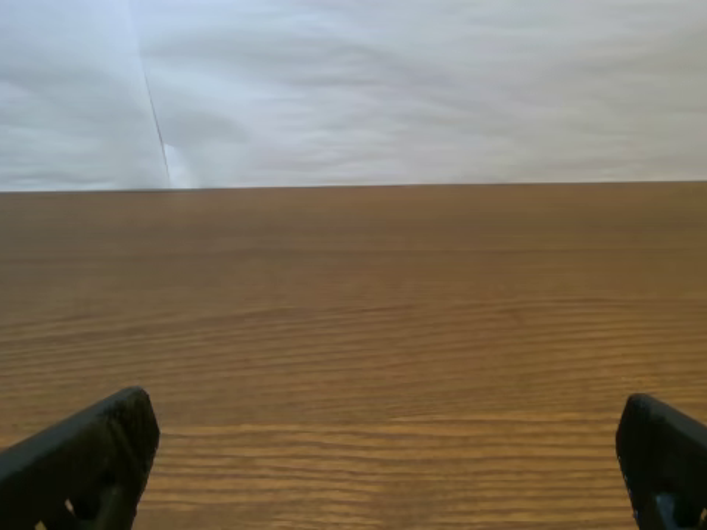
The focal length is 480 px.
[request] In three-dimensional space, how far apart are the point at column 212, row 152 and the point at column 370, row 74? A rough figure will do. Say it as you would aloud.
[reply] twenty-two centimetres
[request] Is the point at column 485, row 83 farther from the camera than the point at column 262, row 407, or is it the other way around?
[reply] the point at column 485, row 83
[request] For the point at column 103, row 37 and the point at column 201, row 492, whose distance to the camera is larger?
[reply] the point at column 103, row 37
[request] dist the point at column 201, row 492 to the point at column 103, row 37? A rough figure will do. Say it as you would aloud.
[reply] fifty centimetres
